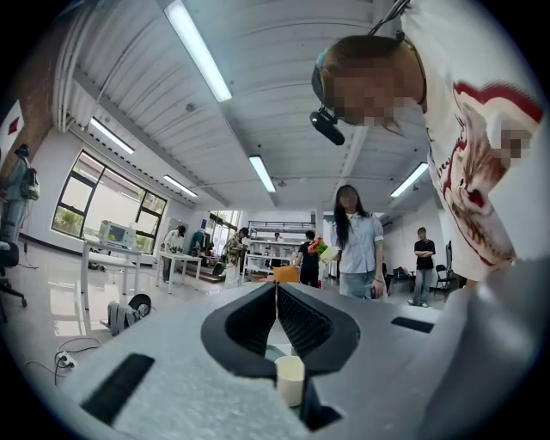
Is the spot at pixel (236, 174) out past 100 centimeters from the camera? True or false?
True
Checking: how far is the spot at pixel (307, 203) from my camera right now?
Roughly 432.8 centimeters.
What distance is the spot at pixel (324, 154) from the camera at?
228.7 centimeters or so.
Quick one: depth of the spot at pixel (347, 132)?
About 173.6 centimeters.
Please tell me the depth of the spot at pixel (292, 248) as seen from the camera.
It's roughly 370.4 centimeters from the lens.
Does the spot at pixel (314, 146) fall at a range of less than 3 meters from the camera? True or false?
True
